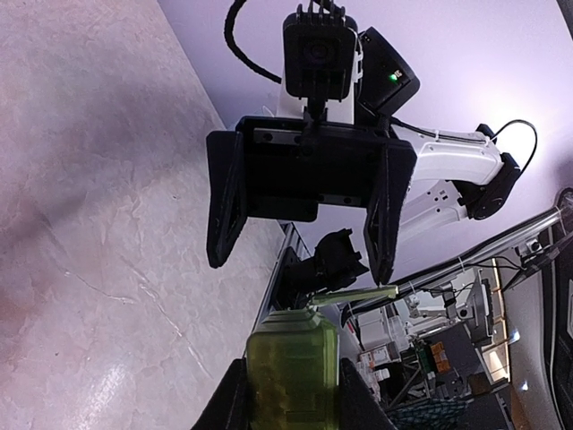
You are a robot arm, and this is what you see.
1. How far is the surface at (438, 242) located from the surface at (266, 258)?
Close to 463 mm.
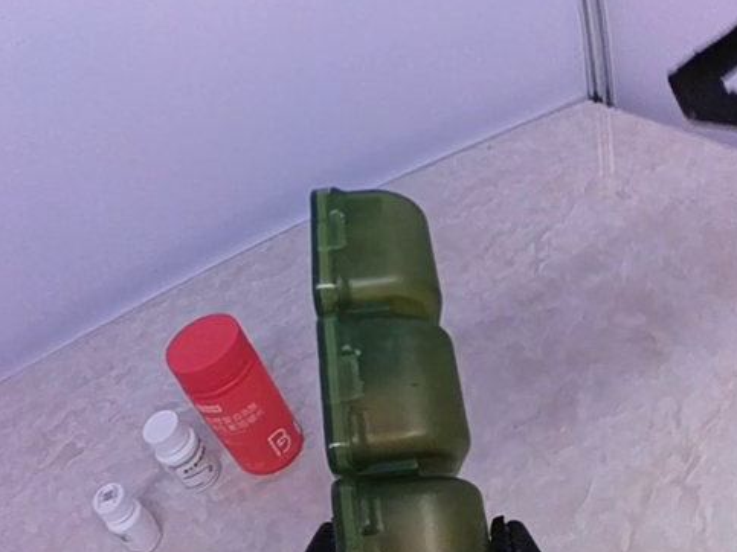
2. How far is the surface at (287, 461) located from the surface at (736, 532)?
Close to 285 mm.
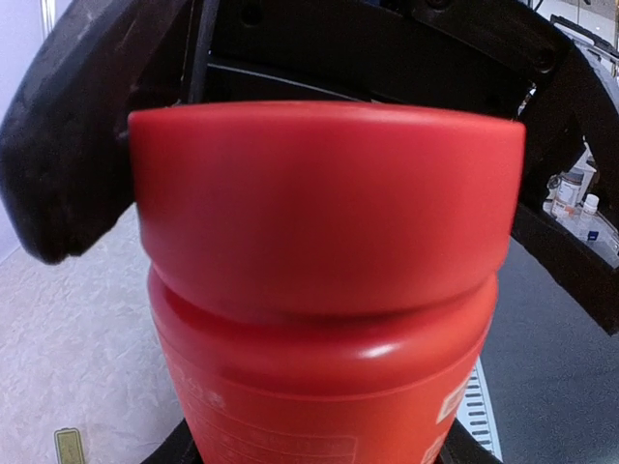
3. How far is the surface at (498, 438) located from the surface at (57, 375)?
Close to 483 mm.
